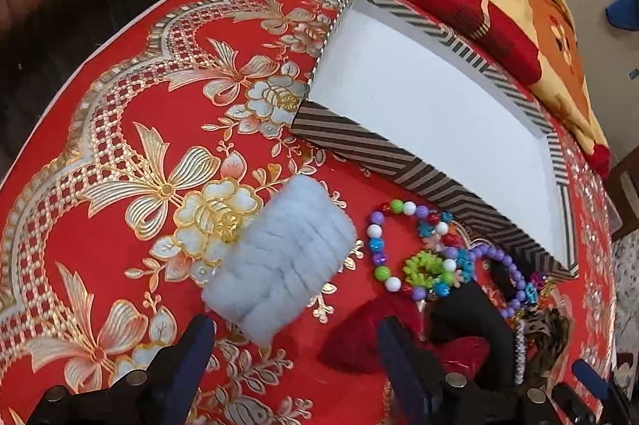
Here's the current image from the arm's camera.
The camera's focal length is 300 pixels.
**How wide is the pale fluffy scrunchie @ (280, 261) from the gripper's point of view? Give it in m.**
0.047 m

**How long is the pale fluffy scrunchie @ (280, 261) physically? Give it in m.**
0.078 m

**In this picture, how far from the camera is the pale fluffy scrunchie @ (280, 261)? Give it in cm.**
13.7 cm

